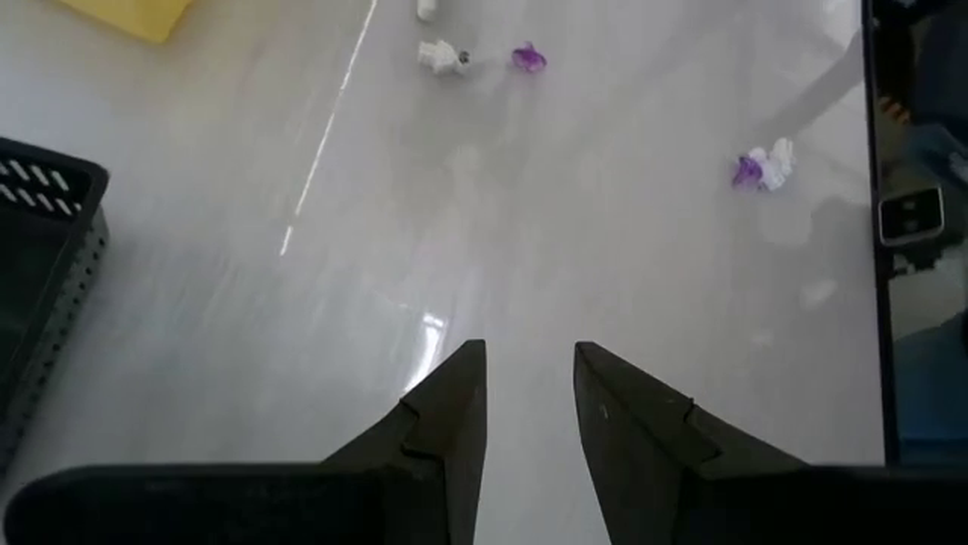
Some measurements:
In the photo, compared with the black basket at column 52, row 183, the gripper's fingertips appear lower.
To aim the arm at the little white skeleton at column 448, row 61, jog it 0.036 meters to the left and 0.078 meters up.
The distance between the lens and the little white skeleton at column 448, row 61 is 0.303 meters.
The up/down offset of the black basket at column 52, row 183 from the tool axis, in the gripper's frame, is 0.024 meters up.
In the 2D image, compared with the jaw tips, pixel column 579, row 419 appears lower.
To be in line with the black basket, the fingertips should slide 0.189 meters to the left.
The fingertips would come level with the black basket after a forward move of 0.103 meters.
